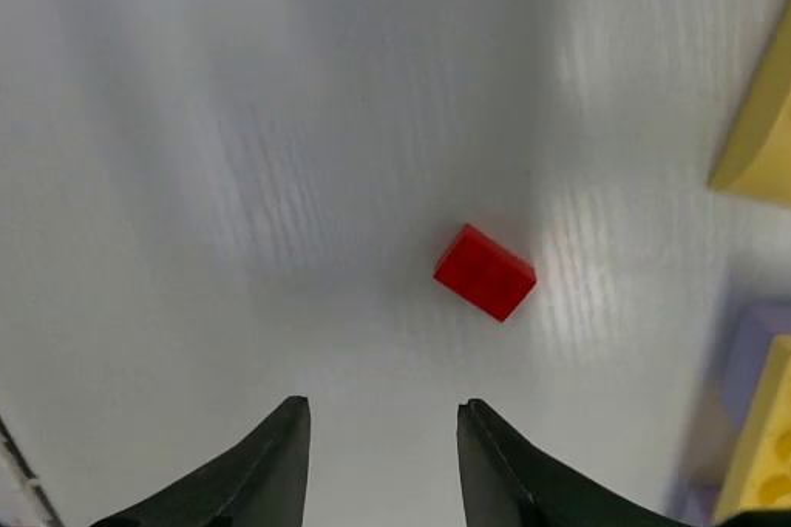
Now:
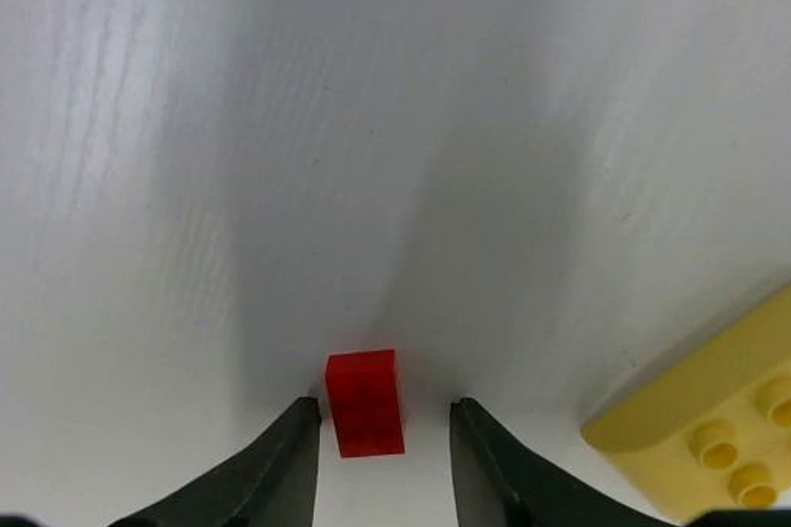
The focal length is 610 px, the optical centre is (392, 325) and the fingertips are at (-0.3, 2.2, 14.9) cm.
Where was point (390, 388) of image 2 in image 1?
[510, 267]
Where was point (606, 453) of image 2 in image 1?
[730, 192]
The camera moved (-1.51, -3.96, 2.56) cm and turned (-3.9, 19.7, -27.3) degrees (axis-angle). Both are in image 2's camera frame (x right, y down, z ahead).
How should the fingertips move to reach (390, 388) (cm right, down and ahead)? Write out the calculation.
Same point in image 1: (510, 267)
Lens distortion: small
Corrected for the turn = (510, 267) rotated by (3.9, -19.7, 27.3) degrees = (329, 238)
Disparity in y = 238 - 388 = -150 px
Pixels from centre = 238 - 325 = -87 px
Depth = (focal length × move down - pixels from centre × move ahead) / disparity = (610 × (-3.96) - (-87) × 2.56) / (-150) = (-2415.6 - (-222.72)) / (-150) = -2192.88 / (-150) = 14.6 cm
Right of the camera = (x - centre x) × depth / focal length = (390 - 392) × 14.6 / 610 = 0.0 cm
Down from the camera = (y - centre y) × depth / focal length = (388 - 325) × 14.6 / 610 = 1.5 cm
Offset = (right, down, depth) - fingertips = (0.0, 1.5, 14.6) - (-0.3, 2.2, 14.9) = (0.3, -0.7, -0.3) cm
If I closed now, would that point be between the fingertips? yes
